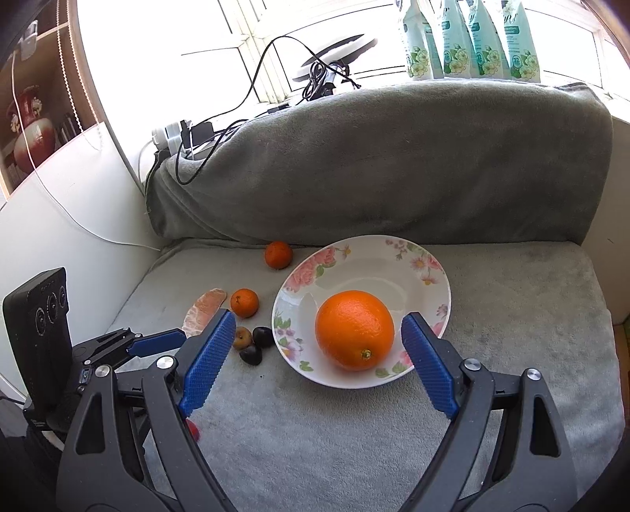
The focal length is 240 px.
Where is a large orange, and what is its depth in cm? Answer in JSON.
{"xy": [354, 329], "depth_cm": 16.4}
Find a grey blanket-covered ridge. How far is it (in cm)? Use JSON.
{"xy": [393, 166], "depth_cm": 23.7}
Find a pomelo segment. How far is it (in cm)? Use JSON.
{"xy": [202, 311], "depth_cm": 30.9}
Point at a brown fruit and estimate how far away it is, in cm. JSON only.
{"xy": [241, 338], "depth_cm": 24.6}
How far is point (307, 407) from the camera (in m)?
0.184
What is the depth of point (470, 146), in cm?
18.7
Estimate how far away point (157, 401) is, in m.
0.049
